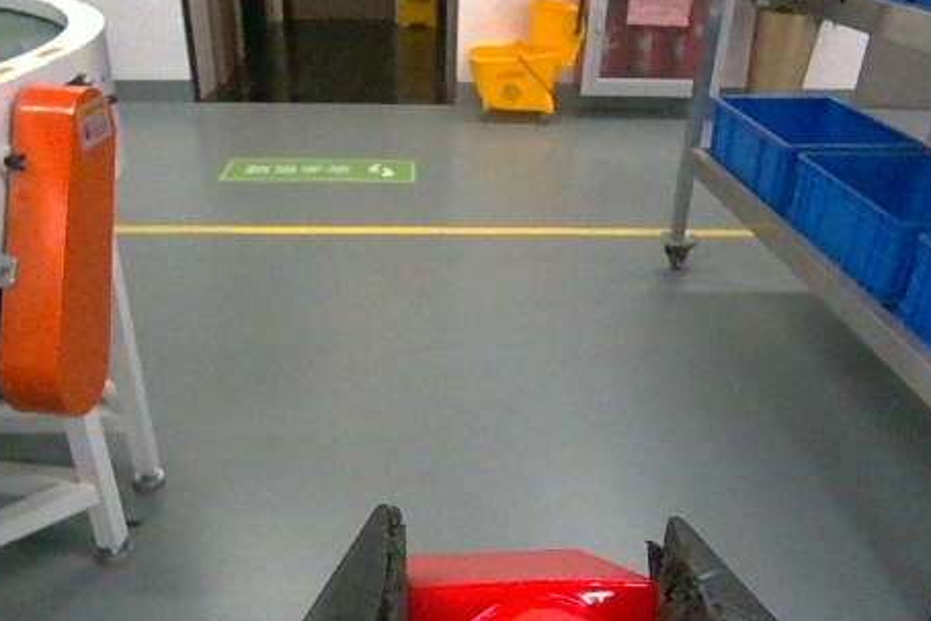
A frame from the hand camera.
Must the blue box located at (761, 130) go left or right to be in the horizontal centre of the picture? Left
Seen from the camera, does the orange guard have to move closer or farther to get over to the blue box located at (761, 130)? Farther
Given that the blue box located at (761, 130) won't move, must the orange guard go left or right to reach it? Right
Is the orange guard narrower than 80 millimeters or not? No
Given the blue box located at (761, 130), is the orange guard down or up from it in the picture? Down
